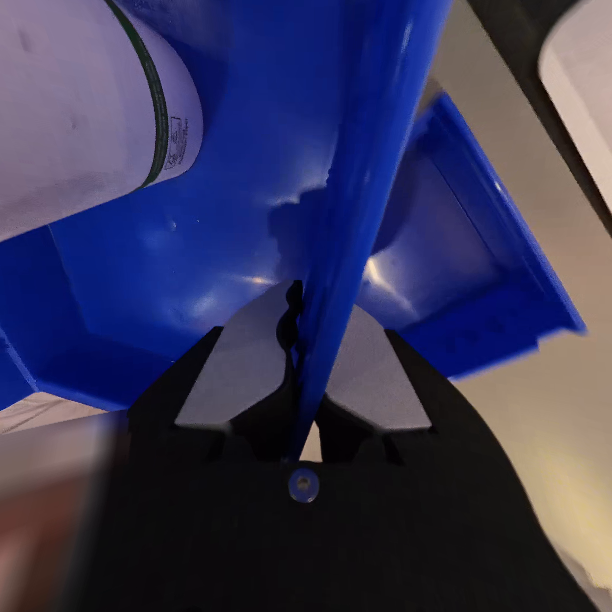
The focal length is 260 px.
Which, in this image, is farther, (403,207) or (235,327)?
(403,207)

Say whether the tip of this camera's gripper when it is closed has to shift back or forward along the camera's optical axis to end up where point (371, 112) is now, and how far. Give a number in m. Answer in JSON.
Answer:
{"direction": "back", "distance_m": 0.093}

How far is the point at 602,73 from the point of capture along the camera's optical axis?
21.1 cm

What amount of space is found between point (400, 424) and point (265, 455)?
42 millimetres

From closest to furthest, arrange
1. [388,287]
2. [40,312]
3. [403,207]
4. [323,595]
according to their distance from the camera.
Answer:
[323,595] < [40,312] < [403,207] < [388,287]

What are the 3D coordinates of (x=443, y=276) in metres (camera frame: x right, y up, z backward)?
(0.168, 0.035, -0.312)

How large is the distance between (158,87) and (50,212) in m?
0.06

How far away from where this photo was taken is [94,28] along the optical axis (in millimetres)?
67

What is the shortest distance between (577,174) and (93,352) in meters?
0.47

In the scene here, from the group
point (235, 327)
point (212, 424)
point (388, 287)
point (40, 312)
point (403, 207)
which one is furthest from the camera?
point (388, 287)

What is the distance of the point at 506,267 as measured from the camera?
28.3 cm

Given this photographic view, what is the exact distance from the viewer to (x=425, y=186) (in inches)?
10.99

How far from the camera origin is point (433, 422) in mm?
64

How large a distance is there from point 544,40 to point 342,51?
24.6 cm

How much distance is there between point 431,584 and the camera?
3.8cm

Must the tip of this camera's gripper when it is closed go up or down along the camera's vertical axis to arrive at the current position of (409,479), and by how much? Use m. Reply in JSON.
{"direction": "down", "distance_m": 0.044}

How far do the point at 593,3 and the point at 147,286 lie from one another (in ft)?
1.31

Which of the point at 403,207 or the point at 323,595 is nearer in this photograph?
the point at 323,595

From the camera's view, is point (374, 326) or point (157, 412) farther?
point (374, 326)

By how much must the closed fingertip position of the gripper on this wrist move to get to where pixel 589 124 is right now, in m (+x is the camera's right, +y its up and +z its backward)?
(0.249, 0.149, -0.082)

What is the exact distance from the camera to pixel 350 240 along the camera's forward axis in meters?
0.05

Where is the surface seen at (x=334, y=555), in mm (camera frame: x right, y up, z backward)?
(4, -39, -41)

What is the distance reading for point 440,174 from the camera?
27.0 centimetres

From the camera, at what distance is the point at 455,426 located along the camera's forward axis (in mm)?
63

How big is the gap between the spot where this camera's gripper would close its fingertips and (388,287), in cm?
22.1

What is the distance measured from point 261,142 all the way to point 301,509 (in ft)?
0.47

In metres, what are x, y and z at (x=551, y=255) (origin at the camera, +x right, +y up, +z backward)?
(0.264, 0.054, -0.276)
